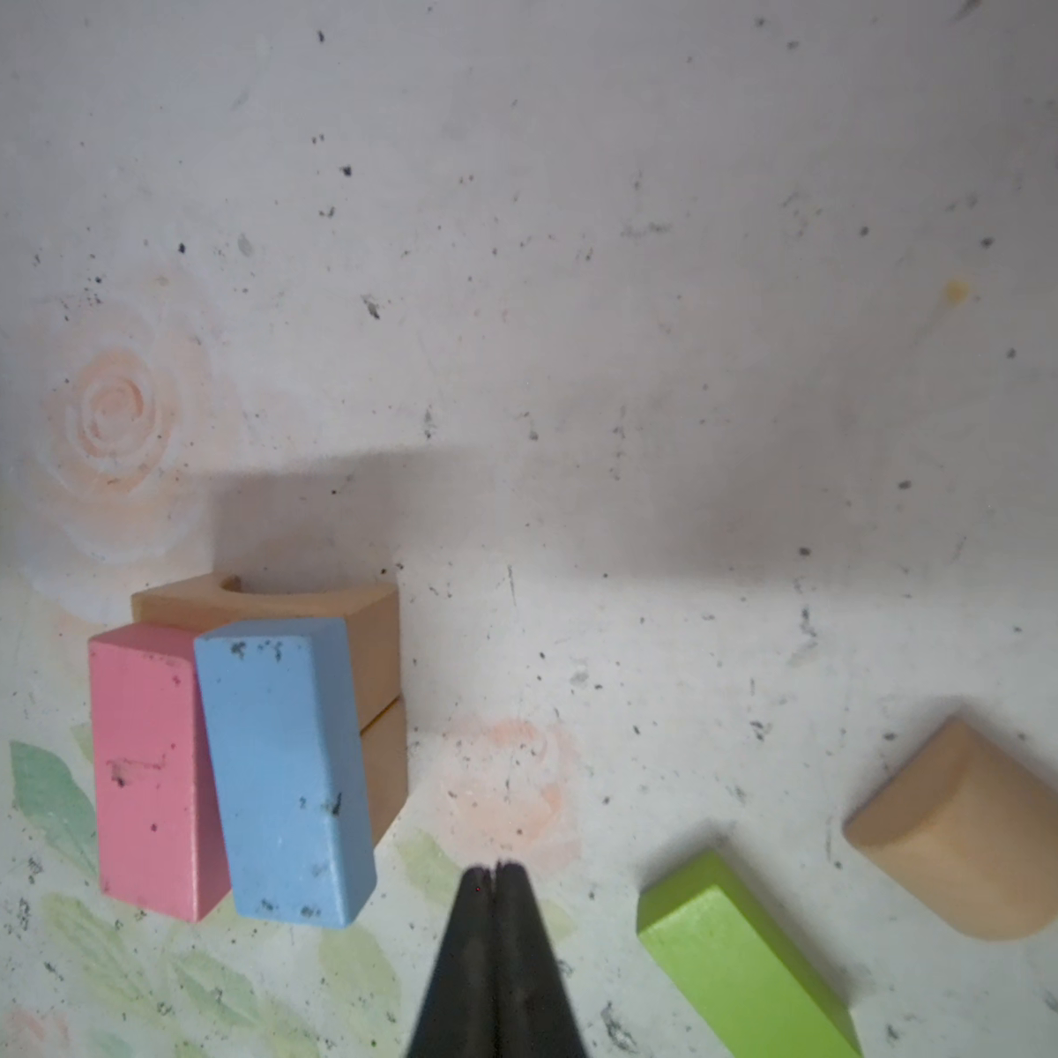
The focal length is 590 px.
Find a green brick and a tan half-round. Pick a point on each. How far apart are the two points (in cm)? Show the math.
Green brick: at (735, 962), depth ≈ 13.8 cm
Tan half-round: at (973, 830), depth ≈ 11.7 cm
Offset in the image plane ≈ 5.4 cm
Depth offset = 13.8 - 11.7 = 2.1 cm
Straight-line distance = √(offset in the image plane² + depth offset²) = √(5.4² + 2.1²) = 5.8 cm
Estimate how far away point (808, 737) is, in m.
0.14
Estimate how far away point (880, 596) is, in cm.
13.0
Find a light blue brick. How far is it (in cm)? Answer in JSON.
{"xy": [286, 771], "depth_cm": 12.3}
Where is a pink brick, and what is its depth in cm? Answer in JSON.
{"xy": [149, 771], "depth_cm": 13.3}
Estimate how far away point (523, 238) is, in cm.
13.8
